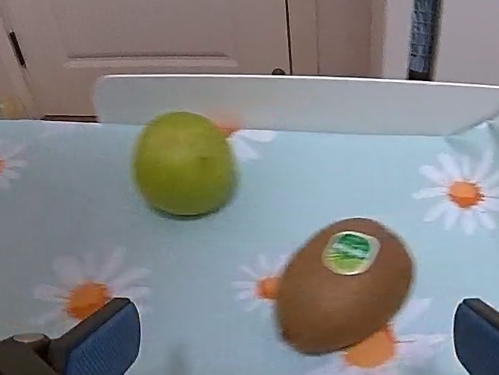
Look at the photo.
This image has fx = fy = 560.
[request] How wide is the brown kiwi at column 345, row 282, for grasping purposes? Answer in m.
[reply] 0.064 meters
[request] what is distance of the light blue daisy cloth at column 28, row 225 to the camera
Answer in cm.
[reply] 29.2 centimeters
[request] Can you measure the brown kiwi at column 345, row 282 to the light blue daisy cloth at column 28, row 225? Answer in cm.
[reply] 18.6 centimeters
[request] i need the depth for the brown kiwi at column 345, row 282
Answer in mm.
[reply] 218 millimeters
